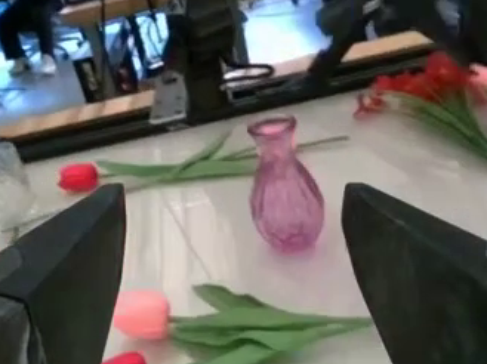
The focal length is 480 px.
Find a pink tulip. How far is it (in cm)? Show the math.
Location: (141, 314)
Edge pixels: (139, 338), (144, 290)
Span in the image = √((144 - 139)² + (338 - 290)²) = 48 px
Physical span ≈ 3.2 cm
Distance = focal length × physical span / span in the image = 480 × 3.2 / 48 = 32.0 cm
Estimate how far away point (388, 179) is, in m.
0.450
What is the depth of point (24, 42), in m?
4.143
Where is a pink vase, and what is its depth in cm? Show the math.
Location: (284, 194)
Edge pixels: (253, 188), (315, 181)
Span in the image = √((315 - 253)² + (188 - 181)²) = 62 px
Physical span ≈ 4.9 cm
Distance = focal length × physical span / span in the image = 480 × 4.9 / 62 = 37.9 cm
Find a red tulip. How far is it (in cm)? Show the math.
Location: (77, 173)
Edge pixels: (59, 177), (98, 177)
Span in the image = 98 - 59 = 39 px
Physical span ≈ 4.5 cm
Distance = focal length × physical span / span in the image = 480 × 4.5 / 39 = 55.4 cm
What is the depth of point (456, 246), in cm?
7.3
